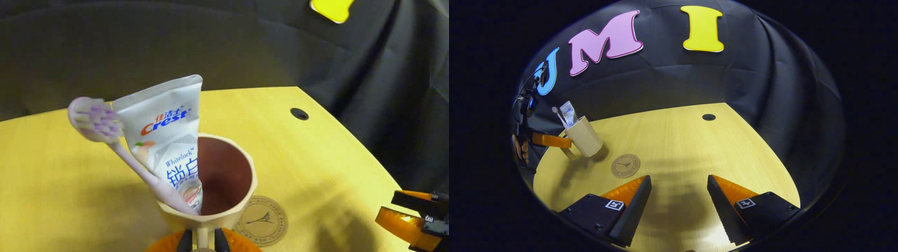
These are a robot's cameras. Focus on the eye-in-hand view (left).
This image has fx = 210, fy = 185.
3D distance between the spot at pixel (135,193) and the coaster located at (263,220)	18.1 cm
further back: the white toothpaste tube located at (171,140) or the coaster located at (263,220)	The coaster
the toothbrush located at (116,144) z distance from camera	8.6 cm
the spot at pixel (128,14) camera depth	23.5 cm
